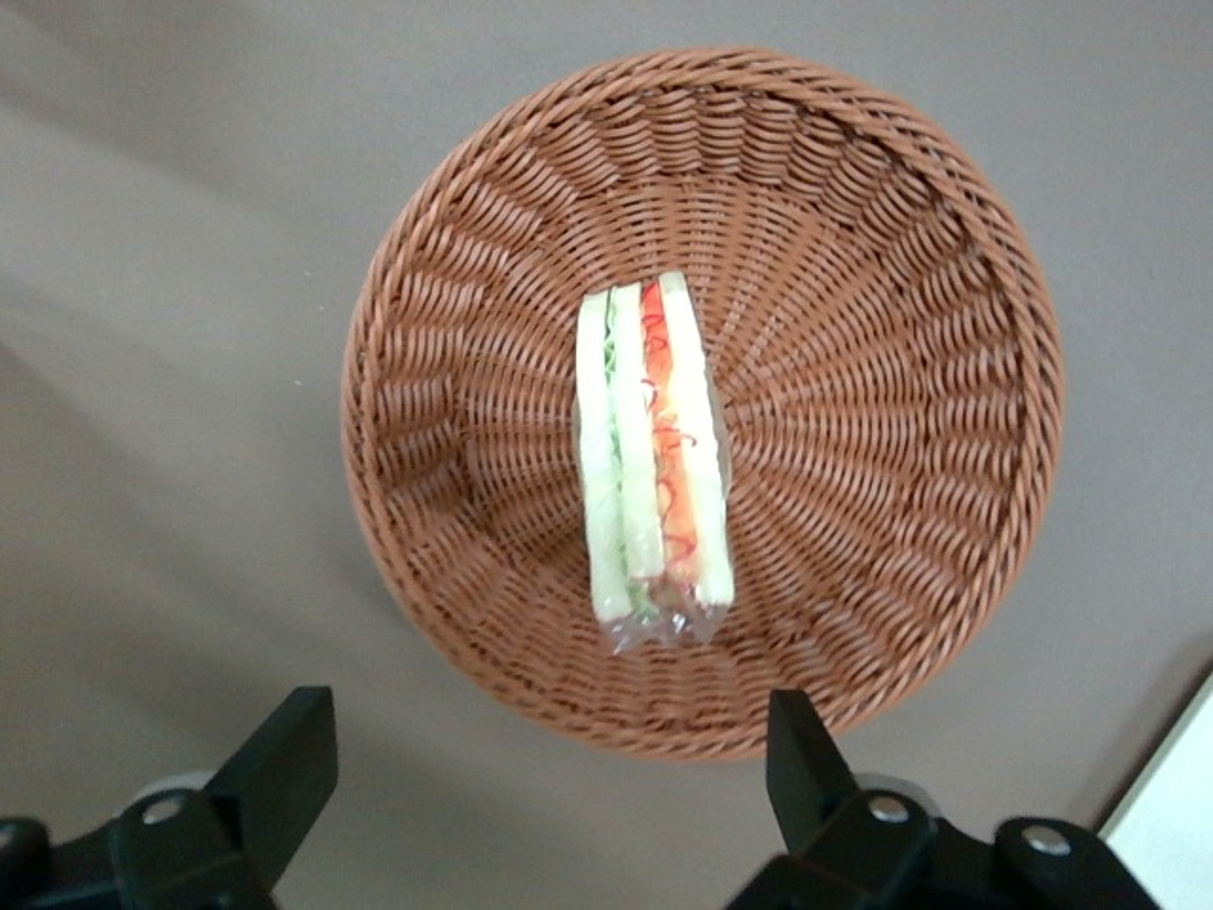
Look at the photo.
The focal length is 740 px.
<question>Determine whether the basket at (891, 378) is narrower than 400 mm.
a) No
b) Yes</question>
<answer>b)</answer>
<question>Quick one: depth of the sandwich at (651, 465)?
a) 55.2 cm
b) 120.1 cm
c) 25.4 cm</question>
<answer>c)</answer>
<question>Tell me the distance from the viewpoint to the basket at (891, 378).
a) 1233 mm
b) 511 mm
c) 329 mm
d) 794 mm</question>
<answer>c)</answer>
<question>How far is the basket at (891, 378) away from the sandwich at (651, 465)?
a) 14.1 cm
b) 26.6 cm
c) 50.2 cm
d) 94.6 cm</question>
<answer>a)</answer>
